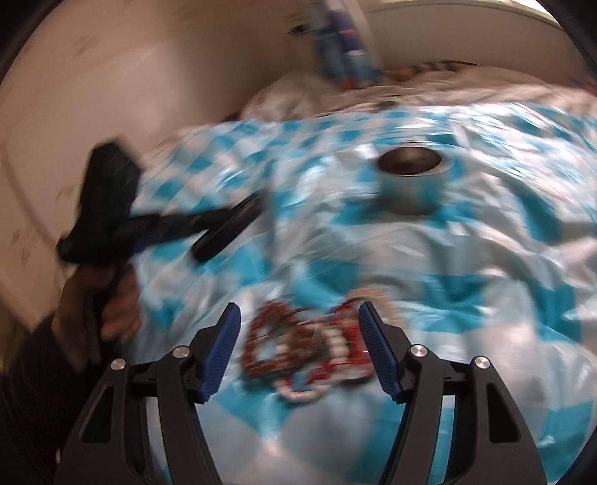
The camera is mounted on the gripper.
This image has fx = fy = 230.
Tell me how far into the scene pixel (198, 361) sits, measured from the camera.
A) 2.9 in
B) 13.2 in
C) 28.3 in
D) 6.2 in
A
Tell me how far into the scene pixel (460, 244) sits, measured from the camera.
A) 6.5 in
B) 57.3 in
C) 27.8 in
D) 13.4 in
A
Tell me how far into the scene pixel (240, 181) sits, measured from the camera.
A) 19.2 in
B) 8.8 in
A
Tell me how far into the scene pixel (242, 404) sits, measured from the camera.
A) 14.9 in
B) 8.8 in
C) 5.2 in
C
Tell me how far into the scene pixel (139, 225) sits, measured from the camera.
A) 8.1 in
B) 5.2 in
B
Tell me how far into the scene pixel (397, 376) sits, measured from the camera.
A) 10.2 in
B) 2.6 in
C) 5.1 in
B
